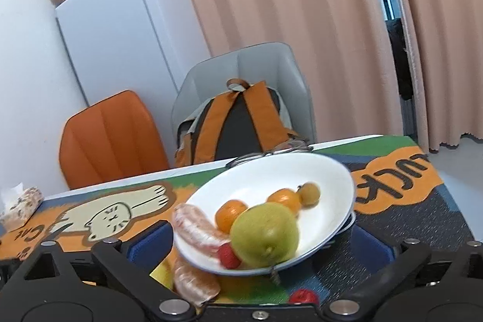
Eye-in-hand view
Cutting the photo along a vertical line between the peeled pomelo segment and the small brown fruit located at (309,194), which half, right or left, would the peeled pomelo segment end up in?
left

Which side of the tissue pack, right or left from the camera's view, is nearer to the small brown fruit located at (309,194) for a hand to reach in?
right

If this image were projected onto a see-through screen, is the tissue pack on the right or left for viewers behind the screen?
right

Suppose wrapping paper unrolled sideways across the frame reached the red berry first and the peeled pomelo segment second. Which edge, left or right, did it start at?
right

Suppose the picture is rotated 270 degrees counterclockwise. Is the white bowl located at (333,178) then in the top or bottom half?
bottom

Would rotating the camera to the left push the white bowl located at (333,178) further from the centre of view?
yes

